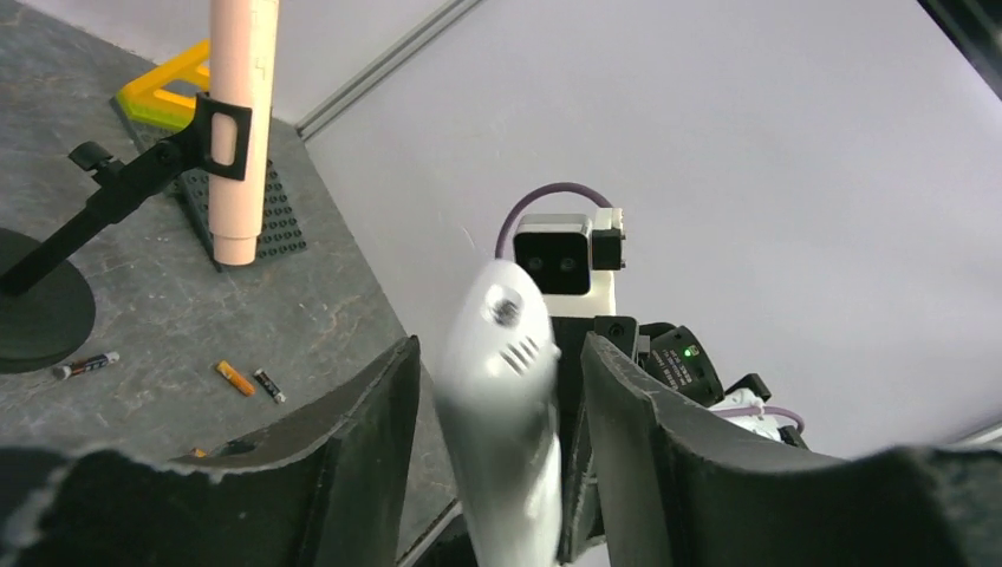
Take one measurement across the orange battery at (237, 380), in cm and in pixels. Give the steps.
Physical size ≈ 4.5 cm
Edges: (217, 363), (253, 394)
Apparent size = √((253 − 217)² + (394 − 363)²) = 48 px
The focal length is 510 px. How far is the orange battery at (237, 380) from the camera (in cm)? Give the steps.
Depth = focal length × physical size / apparent size = 510 × 4.5 / 48 = 47.8 cm
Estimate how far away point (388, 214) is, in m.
0.957
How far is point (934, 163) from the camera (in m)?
0.740
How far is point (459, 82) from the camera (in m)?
0.926
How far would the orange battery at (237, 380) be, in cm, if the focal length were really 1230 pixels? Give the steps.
Depth = focal length × physical size / apparent size = 1230 × 4.5 / 48 = 115.3 cm
